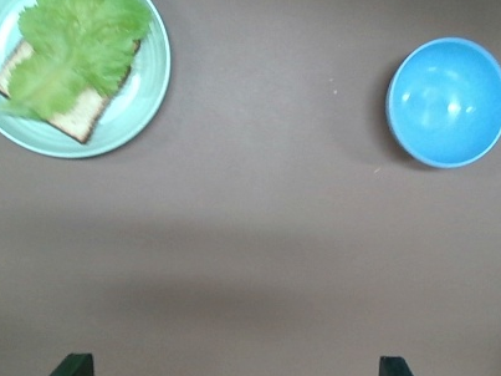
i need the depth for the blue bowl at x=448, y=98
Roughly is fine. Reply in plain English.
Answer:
Looks like 22 in.
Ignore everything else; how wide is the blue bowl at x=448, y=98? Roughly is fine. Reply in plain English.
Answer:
5 in
